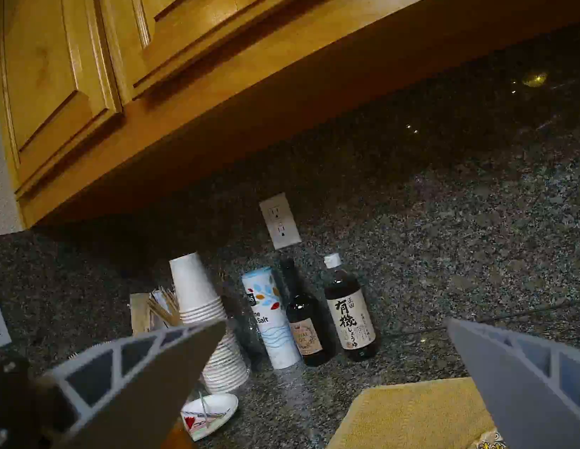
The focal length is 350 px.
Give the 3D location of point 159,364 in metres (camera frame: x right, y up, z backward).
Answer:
(-0.032, -0.034, -0.083)

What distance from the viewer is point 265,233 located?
76.8 cm

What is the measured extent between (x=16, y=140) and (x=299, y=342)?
71.0cm

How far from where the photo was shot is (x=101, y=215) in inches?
33.70

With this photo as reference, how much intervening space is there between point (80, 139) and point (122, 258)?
423 millimetres

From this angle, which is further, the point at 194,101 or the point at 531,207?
the point at 531,207

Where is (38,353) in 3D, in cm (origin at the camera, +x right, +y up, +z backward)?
(-53.0, -26.6, -67.5)

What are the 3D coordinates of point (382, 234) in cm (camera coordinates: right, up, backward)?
(17.7, -1.9, -64.5)

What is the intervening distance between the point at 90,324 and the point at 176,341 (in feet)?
2.774

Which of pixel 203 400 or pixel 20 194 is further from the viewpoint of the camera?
pixel 20 194

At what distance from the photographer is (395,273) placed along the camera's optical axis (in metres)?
0.645

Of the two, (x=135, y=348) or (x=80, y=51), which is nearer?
(x=135, y=348)

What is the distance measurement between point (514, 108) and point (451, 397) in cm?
46.1

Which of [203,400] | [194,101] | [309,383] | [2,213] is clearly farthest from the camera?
[2,213]

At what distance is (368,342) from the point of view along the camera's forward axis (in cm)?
60.9

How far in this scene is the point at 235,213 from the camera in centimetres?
79.7

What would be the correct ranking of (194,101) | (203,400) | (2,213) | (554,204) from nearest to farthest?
1. (194,101)
2. (554,204)
3. (203,400)
4. (2,213)

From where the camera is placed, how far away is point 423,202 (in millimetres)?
600

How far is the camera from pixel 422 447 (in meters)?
0.335

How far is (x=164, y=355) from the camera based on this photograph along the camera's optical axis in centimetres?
8.5

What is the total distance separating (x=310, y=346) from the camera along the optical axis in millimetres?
663

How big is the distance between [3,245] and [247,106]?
0.609m

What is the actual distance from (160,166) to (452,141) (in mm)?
519
